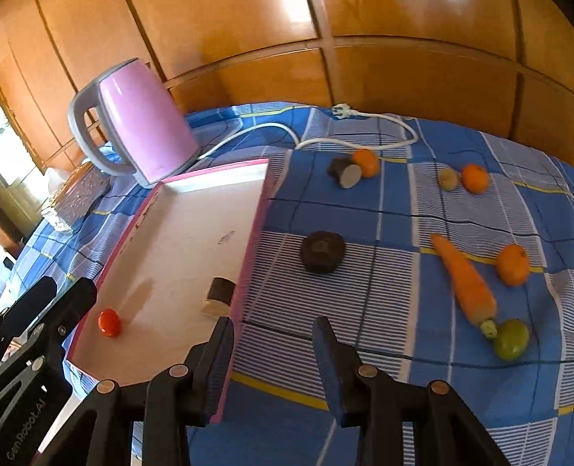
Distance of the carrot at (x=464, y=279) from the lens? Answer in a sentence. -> It's about 6.6 inches away.
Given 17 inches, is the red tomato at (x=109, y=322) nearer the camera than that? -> Yes
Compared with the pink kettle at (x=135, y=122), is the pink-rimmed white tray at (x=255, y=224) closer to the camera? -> Yes
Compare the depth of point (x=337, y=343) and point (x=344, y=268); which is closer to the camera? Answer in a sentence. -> I'd say point (x=337, y=343).
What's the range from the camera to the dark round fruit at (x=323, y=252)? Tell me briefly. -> 8.4 inches or so.
